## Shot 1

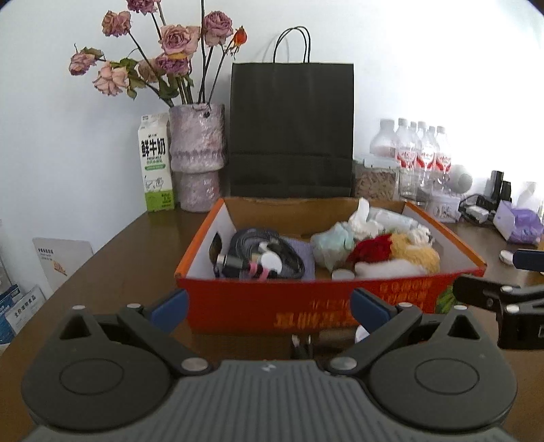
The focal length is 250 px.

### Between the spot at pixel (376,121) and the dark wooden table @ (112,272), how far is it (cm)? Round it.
65 cm

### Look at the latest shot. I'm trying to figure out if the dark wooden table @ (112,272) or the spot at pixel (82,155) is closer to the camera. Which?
The dark wooden table @ (112,272)

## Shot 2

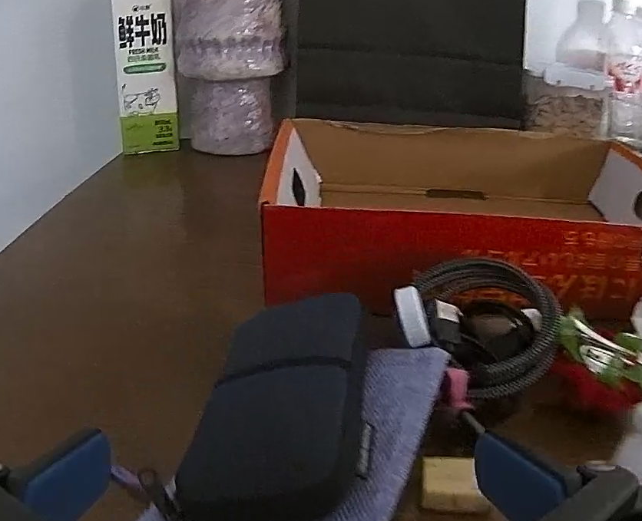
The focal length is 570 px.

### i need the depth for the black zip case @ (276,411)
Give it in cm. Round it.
22 cm

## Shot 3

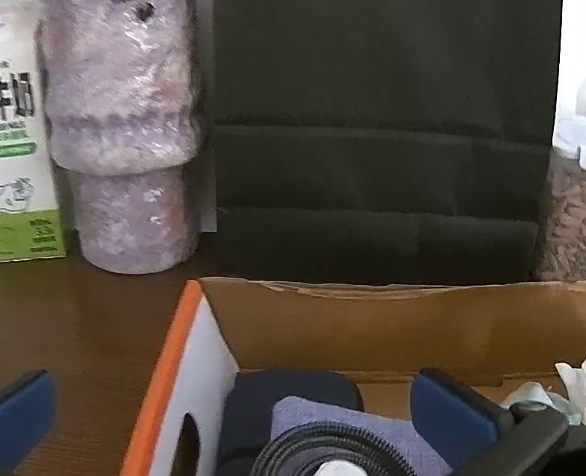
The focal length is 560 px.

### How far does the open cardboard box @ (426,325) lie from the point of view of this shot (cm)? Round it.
32 cm

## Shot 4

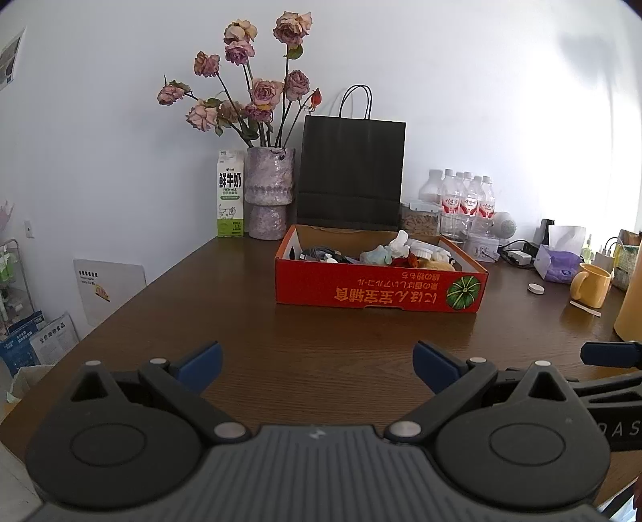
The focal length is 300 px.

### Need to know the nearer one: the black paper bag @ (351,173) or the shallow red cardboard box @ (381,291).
The shallow red cardboard box

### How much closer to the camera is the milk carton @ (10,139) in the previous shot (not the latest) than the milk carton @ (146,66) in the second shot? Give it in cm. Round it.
21 cm

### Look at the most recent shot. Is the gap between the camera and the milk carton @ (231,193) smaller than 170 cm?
Yes

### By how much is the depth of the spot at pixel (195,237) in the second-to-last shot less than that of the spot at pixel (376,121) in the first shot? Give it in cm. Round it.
7 cm

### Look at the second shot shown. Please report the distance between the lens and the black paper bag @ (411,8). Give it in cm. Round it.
58 cm

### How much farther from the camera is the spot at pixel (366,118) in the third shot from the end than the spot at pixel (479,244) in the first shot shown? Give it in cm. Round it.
24 cm

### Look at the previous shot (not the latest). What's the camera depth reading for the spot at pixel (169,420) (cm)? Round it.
22 cm

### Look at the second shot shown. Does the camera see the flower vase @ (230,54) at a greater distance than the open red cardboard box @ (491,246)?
Yes

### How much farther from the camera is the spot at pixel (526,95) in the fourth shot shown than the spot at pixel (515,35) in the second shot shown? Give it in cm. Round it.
9 cm

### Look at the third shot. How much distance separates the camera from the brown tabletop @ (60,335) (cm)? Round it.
38 cm

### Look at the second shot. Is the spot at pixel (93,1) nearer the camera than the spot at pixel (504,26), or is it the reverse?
The spot at pixel (504,26)

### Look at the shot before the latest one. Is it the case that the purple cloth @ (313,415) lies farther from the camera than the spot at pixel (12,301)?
No

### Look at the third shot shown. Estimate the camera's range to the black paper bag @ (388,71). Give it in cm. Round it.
38 cm

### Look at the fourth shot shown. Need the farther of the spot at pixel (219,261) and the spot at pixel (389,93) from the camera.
The spot at pixel (389,93)

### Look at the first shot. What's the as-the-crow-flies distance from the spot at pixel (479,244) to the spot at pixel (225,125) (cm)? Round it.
62 cm

